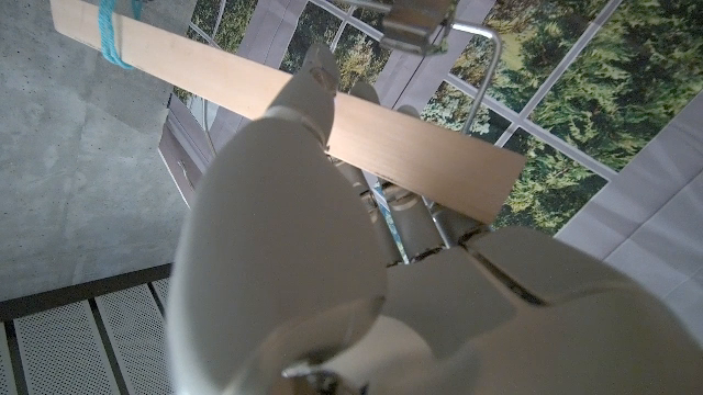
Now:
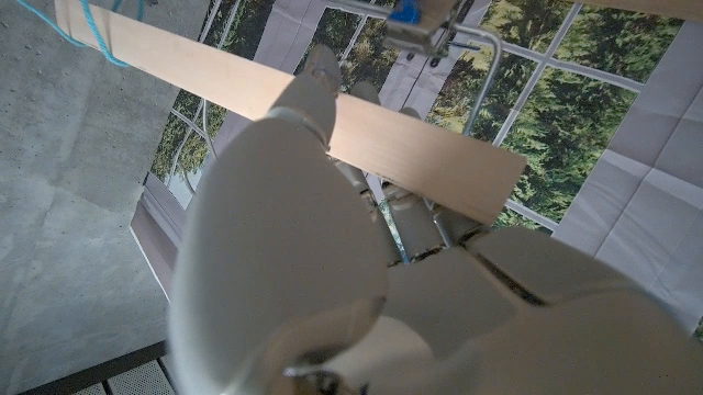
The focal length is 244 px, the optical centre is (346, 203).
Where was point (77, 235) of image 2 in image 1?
[112, 152]
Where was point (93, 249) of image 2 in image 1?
[128, 168]
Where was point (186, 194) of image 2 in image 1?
[206, 119]
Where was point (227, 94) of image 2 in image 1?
moved
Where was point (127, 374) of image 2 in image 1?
[168, 280]
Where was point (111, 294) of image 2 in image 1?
[148, 211]
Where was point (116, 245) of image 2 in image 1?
[148, 166]
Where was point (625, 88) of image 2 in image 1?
out of view
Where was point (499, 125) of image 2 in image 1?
[568, 46]
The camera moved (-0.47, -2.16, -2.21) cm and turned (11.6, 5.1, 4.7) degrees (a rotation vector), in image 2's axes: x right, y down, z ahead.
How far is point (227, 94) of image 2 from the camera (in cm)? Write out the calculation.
Match in image 1: it moved, so can't triangulate
Depth ≈ 16.2 cm
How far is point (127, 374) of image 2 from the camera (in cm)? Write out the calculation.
Match in image 1: (168, 280)
Lens distortion: small, but non-square pixels can throw off triangulation
Depth ≈ 108.7 cm
